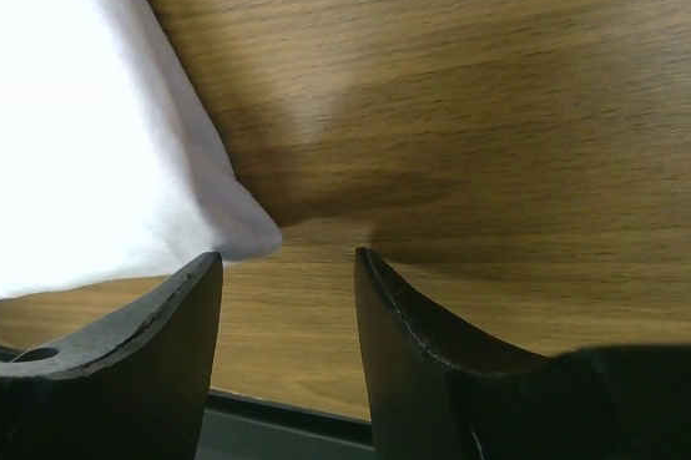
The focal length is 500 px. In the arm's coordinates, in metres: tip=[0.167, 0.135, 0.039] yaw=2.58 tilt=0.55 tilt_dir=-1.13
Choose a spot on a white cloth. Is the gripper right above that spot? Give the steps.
White cloth: at (67, 165)
Where the gripper would land: (310, 231)
Gap right in the picture ≈ -0.076 m
Gap up in the picture ≈ 0.019 m
Picture right, in the arm's axes = (cos(yaw), sin(yaw)) = (cos(2.58), sin(2.58)) = (-0.846, 0.533)
Picture up, in the arm's axes = (-sin(yaw), cos(yaw)) = (-0.533, -0.846)
Move = gap right × picture right + gap up × picture up = -0.076 × (-0.846, 0.533) + 0.019 × (-0.533, -0.846) = (0.054, -0.057) m
New position = tip + move = (0.167, 0.135) + (0.054, -0.057) = (0.221, 0.078) m
Length of the move = √(0.054² + (-0.057)²) = 0.079 m
Lined up (within 0.02 m)? 0.079 ≥ 0.02, so no
